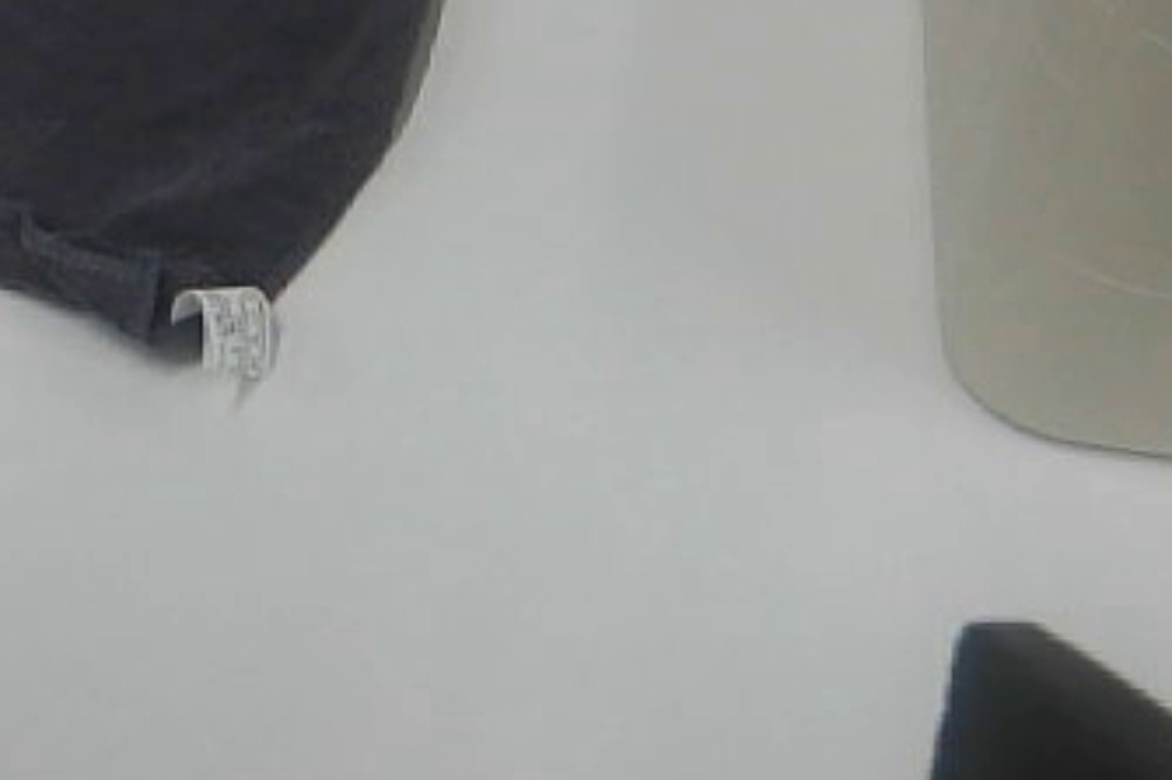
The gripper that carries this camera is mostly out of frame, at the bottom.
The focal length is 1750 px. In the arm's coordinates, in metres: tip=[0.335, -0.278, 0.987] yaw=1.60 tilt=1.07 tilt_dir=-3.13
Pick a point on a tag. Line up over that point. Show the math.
Tag: pixel (236, 334)
Where the gripper would land: below the image
Gap right in the image ≈ -0.020 m
Gap up in the image ≈ 0.222 m
Image right, in the arm's axes = (cos(yaw), sin(yaw)) = (cos(1.60), sin(1.60)) = (-0.029, 1.000)
Image up, in the arm's axes = (-sin(yaw), cos(yaw)) = (-1.000, -0.029)
Move = gap right * image right + gap up * image up = -0.020 * (-0.029, 1.000) + 0.222 * (-1.000, -0.029) = (-0.221, -0.026) m
New position = tip + move = (0.335, -0.278) + (-0.221, -0.026) = (0.114, -0.304) m
Length of the move = sqrt((-0.221)^2 + (-0.026)^2) = 0.223 m
Already lined up (within 0.02 m)? 0.223 >= 0.02, so no
